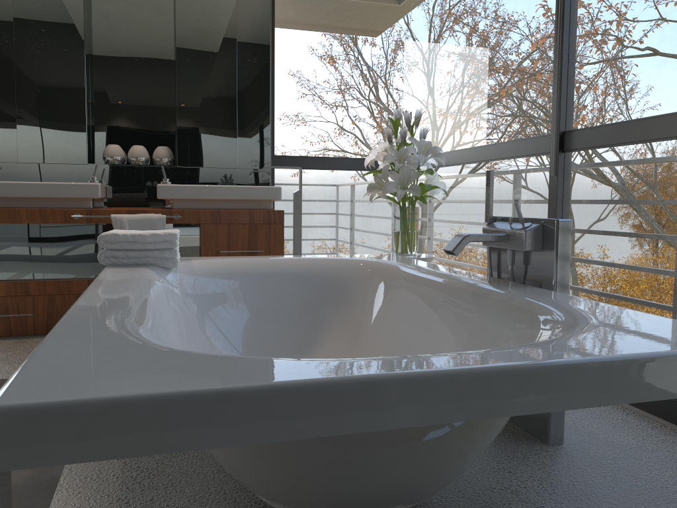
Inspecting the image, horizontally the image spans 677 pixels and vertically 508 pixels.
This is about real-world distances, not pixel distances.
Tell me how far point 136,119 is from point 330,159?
53.2 inches

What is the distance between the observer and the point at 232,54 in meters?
3.90

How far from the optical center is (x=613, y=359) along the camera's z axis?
3.24 feet

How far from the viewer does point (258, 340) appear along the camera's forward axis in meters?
2.50

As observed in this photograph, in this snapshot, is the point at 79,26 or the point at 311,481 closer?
the point at 311,481

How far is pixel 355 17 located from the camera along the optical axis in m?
10.1

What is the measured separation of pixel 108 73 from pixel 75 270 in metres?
1.40

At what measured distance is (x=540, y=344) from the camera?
1.07 metres

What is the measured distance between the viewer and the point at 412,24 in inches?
259

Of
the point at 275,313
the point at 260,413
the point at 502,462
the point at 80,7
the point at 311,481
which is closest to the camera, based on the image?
the point at 260,413

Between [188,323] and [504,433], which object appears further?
[188,323]

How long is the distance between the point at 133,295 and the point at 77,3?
2.79m

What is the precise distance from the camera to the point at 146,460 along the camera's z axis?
67.6 inches

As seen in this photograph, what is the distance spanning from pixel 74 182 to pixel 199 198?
2.80 ft

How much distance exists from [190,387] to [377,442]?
1.49 feet

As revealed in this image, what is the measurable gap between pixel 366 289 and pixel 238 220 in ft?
4.26

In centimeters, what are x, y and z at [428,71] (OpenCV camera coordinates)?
(351, -686, 2283)

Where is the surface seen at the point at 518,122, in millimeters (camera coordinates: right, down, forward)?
(4417, -3090, 14374)

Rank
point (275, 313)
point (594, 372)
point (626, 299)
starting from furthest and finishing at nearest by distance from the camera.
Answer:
point (626, 299) → point (275, 313) → point (594, 372)

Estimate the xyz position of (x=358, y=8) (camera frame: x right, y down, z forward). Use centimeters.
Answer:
(33, -395, 970)

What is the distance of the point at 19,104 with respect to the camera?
357 centimetres

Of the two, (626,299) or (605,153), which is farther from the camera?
(626,299)

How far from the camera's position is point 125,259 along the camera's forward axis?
2.29m
